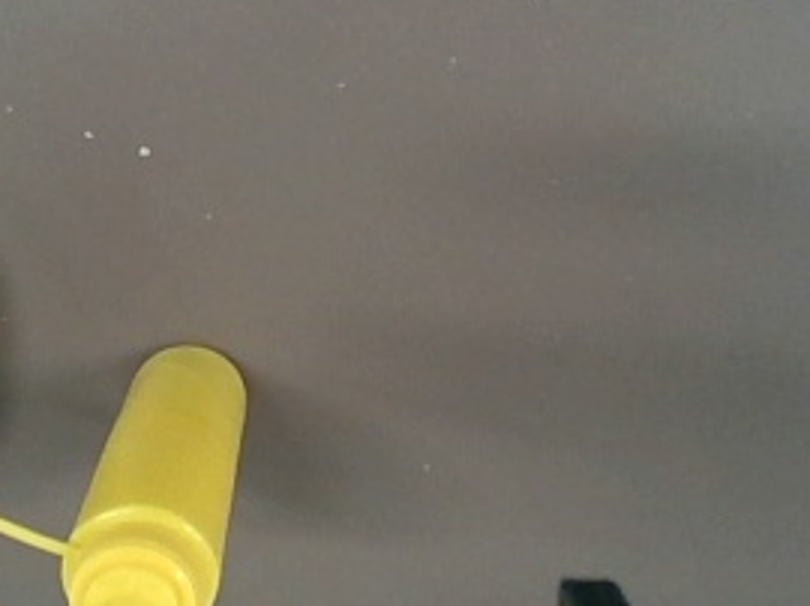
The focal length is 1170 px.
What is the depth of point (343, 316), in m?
0.473
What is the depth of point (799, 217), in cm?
45.9
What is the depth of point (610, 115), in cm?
45.2
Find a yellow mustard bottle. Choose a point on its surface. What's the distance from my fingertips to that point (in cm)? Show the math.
Where the fingertips would meet: pixel (227, 604), depth ≈ 16.4 cm
Yellow mustard bottle: pixel (148, 544), depth ≈ 34.2 cm
Forward = object depth - fingertip depth = 34.2 - 16.4 = 17.8 cm
Right of the fingertips ≈ -3.5 cm
Down from the fingertips ≈ 4.7 cm
Distance = √(forward² + right² + down²) = √(17.8² + (-3.5)² + 4.7²) = 18.7 cm
